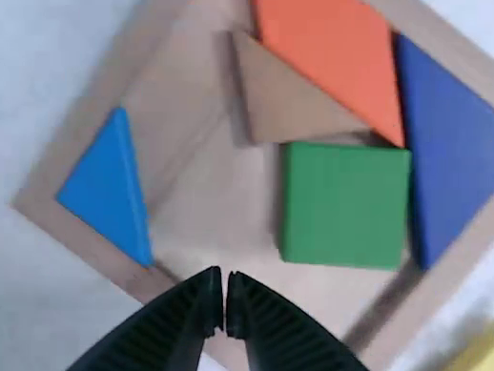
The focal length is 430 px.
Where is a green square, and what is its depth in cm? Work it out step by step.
Position in the image: (344, 204)
Opposite edges: (282, 202), (409, 209)
Size in the image = sqrt((409 - 282)^2 + (209 - 202)^2) = 127 px
True size ≈ 3.7 cm
Depth = focal length * true size / size in the image = 430 * 3.7 / 127 = 12.5 cm
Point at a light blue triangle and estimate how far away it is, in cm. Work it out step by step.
Position in the image: (110, 185)
Opposite edges: (59, 201), (139, 185)
Size in the image = sqrt((139 - 59)^2 + (201 - 185)^2) = 82 px
True size ≈ 2.5 cm
Depth = focal length * true size / size in the image = 430 * 2.5 / 82 = 13.1 cm
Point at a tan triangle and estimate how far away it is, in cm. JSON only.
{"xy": [285, 98], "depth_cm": 12.4}
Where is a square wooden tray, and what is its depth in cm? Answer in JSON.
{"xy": [186, 133], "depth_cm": 13.2}
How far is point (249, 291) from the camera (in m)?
0.11
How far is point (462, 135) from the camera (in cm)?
12.3
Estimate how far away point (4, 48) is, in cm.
13.1
